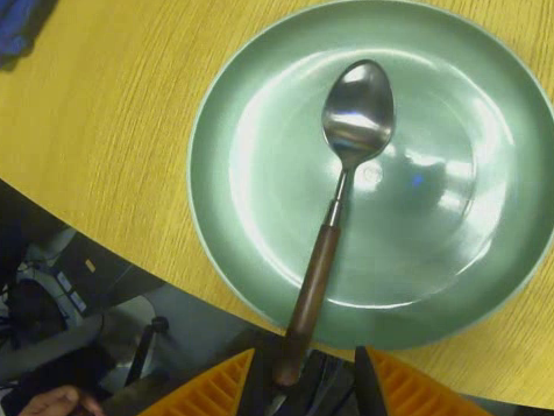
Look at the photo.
distance from the spoon at [341, 180] to the wood-grain table at [161, 63]?
(1) 31.0 centimeters
(2) 16.8 centimeters
(3) 9.1 centimeters
(2) 16.8 centimeters
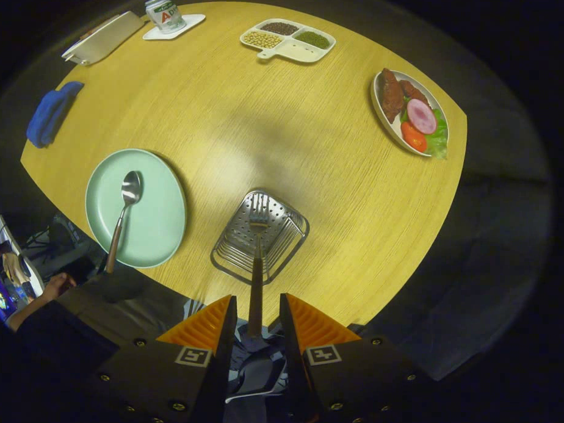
distance from the green plate at [163, 218] to the tabletop at [292, 126]?
(1) 25.3 centimeters
(2) 43.2 centimeters
(1) 25.3 centimeters
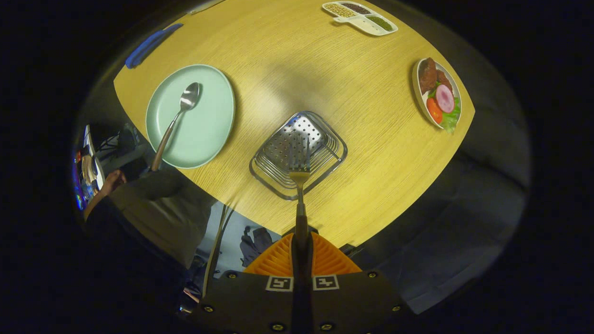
distance from the fork at [298, 174] to the spoon at [179, 116]?
(1) 25.6 centimeters
(2) 46.5 centimeters
(3) 7.8 centimeters
(4) 14.1 centimeters
(1) 25.6 centimeters
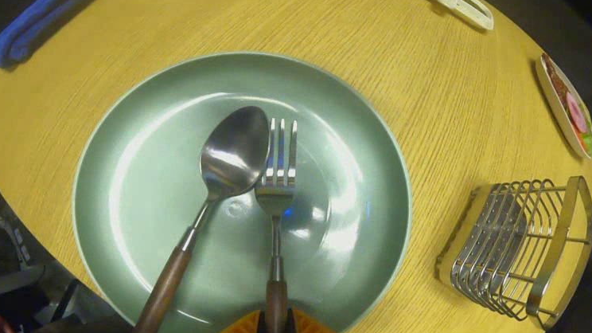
distance from the fork at [276, 233] to the green plate at [145, 154]?
(1) 100.3 centimeters
(2) 46.7 centimeters
(3) 21.8 centimeters
(4) 10.1 centimeters
(4) 10.1 centimeters
